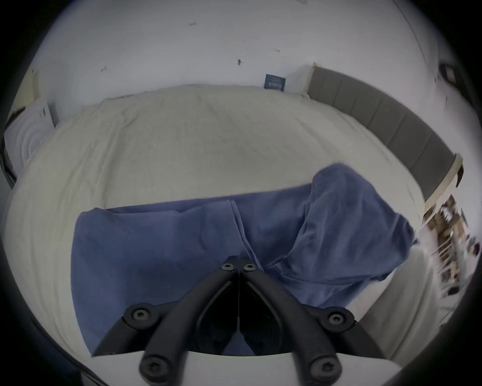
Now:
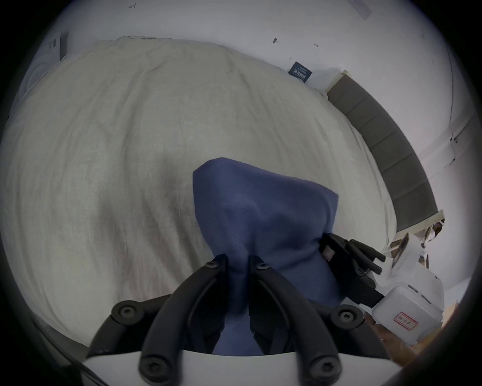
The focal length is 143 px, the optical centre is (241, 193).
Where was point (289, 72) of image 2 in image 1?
[264, 87]
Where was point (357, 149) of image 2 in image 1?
[353, 133]
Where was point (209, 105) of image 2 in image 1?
[176, 142]
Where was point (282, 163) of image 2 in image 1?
[258, 174]
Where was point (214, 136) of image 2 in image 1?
[179, 169]
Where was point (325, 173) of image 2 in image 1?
[320, 168]
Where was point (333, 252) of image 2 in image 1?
moved
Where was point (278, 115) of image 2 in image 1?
[250, 128]
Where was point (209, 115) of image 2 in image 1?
[175, 151]
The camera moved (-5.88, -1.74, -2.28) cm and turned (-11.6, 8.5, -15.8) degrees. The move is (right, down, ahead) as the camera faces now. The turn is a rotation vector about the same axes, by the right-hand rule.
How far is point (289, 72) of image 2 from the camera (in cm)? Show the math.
Same point in image 1: (264, 87)
Lens distortion: too large to triangulate
Estimated depth ≈ 78.7 cm
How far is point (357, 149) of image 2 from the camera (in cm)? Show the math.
Same point in image 1: (353, 133)
Lens distortion: too large to triangulate
Estimated depth ≈ 51.8 cm
